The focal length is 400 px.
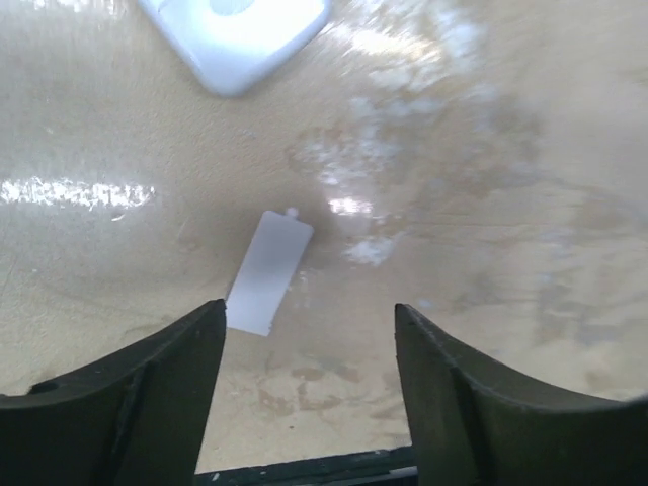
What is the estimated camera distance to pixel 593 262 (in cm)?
23.5

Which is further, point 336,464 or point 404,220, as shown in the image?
point 336,464

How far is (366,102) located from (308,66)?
2.8 centimetres

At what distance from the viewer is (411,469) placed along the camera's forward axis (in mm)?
268

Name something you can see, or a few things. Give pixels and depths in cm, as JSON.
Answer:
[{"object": "small flat white cover plate", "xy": [268, 273], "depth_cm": 18.7}]

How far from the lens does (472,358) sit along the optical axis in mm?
92

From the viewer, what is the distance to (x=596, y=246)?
9.08 inches

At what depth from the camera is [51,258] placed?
0.16 meters

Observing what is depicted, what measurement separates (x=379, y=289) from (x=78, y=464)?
6.23 inches

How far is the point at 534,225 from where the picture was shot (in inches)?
8.40

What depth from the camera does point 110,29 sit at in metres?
0.14

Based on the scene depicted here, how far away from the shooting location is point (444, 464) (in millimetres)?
85

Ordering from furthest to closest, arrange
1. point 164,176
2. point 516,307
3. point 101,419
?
point 516,307
point 164,176
point 101,419

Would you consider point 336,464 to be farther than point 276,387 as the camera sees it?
Yes

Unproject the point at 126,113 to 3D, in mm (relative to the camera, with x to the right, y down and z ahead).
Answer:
(-77, -50, 147)

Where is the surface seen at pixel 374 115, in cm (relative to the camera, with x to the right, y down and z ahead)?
(1.9, -5.6, 17.0)

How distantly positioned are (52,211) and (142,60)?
6.9 centimetres

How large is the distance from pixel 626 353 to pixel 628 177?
0.451 feet
